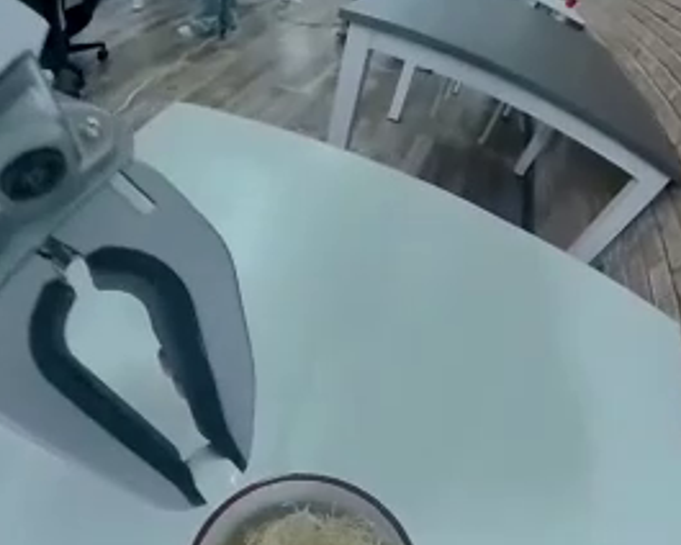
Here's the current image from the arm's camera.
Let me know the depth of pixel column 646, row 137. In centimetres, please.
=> 76.9 centimetres.
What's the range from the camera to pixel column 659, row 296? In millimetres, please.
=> 662 millimetres.
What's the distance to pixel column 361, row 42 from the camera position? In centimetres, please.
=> 80.7 centimetres.
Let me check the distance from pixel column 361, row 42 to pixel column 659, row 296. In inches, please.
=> 30.7 inches.
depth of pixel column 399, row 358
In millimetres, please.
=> 274 millimetres.
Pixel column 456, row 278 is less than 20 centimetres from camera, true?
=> No.
